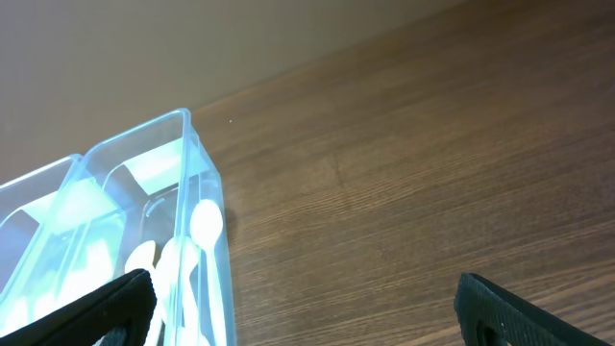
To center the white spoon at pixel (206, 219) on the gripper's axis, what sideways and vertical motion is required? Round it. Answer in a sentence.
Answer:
It's 4 in left and 4 in down in the gripper's frame.
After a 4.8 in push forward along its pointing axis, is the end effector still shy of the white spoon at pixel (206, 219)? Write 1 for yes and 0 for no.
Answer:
1
